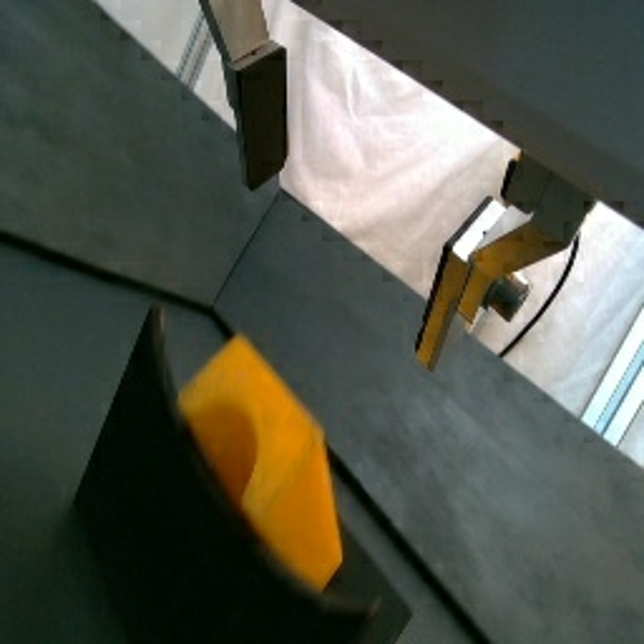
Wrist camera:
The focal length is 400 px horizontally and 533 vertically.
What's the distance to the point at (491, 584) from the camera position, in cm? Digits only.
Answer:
29.5
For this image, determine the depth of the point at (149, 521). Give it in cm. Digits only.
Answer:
14.5
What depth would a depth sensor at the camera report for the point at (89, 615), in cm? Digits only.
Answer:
13.9
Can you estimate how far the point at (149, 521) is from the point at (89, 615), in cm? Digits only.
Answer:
3.1
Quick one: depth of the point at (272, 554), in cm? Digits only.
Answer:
12.0
